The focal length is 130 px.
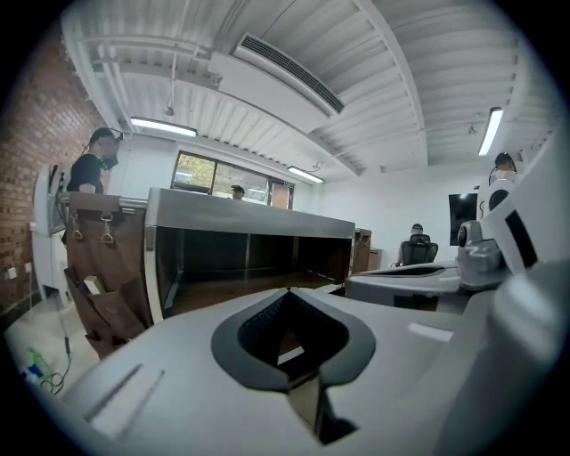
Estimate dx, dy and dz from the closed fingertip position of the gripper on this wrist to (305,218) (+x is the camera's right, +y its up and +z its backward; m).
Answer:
(0.051, 0.075, -0.315)

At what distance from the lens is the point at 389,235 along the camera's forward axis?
2770 millimetres

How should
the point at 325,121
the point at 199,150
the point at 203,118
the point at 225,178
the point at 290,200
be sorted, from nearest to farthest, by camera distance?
the point at 325,121, the point at 203,118, the point at 199,150, the point at 225,178, the point at 290,200

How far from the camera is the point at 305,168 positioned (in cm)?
391.8

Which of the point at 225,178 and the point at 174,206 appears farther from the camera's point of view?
the point at 225,178

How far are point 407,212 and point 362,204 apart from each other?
1190mm

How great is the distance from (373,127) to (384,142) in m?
0.518

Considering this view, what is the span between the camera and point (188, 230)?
0.586 metres

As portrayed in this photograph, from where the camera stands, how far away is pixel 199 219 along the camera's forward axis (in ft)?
0.852

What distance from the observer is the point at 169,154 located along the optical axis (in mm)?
2171

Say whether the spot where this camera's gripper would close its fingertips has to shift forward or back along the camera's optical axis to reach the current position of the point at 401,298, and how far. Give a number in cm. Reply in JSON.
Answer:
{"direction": "back", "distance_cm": 4.2}

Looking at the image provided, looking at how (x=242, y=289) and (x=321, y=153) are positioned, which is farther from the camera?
(x=321, y=153)

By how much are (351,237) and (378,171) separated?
12.089 ft

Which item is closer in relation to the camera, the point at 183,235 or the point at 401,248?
the point at 183,235

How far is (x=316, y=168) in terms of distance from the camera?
322.3cm

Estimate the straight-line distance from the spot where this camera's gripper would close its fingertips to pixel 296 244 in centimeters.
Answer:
86.3

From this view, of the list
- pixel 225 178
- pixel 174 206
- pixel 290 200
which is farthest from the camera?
pixel 290 200

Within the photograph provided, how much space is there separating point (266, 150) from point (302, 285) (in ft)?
11.091

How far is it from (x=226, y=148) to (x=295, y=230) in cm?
339.8

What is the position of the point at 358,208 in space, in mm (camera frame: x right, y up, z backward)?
(1993, 462, -3466)

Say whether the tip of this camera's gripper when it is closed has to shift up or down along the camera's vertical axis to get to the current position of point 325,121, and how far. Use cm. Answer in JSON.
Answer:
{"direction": "up", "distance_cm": 152.6}

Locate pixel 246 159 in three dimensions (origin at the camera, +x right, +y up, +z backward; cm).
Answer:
(-104.3, 170.6, -321.9)

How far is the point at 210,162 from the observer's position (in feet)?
9.528

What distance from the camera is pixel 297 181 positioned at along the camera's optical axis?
14.515 ft

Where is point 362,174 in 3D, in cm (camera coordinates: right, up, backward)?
(221.5, 149.4, -347.3)

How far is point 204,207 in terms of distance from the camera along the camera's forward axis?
264 mm

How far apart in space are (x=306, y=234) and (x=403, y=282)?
36.0 centimetres
